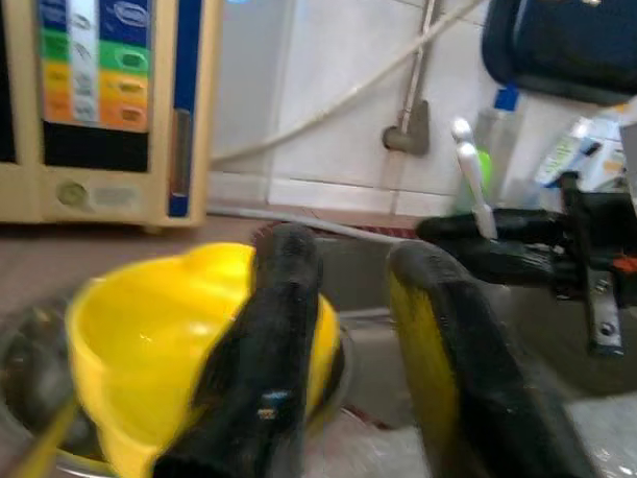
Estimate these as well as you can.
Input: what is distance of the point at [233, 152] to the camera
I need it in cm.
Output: 50.3 centimetres
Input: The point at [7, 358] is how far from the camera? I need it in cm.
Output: 17.8 centimetres
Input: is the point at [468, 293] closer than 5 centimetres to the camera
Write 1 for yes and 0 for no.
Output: 0
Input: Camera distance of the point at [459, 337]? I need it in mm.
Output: 63 millimetres
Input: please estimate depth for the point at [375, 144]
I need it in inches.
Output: 22.4 inches
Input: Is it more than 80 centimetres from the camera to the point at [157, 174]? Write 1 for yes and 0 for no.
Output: 0
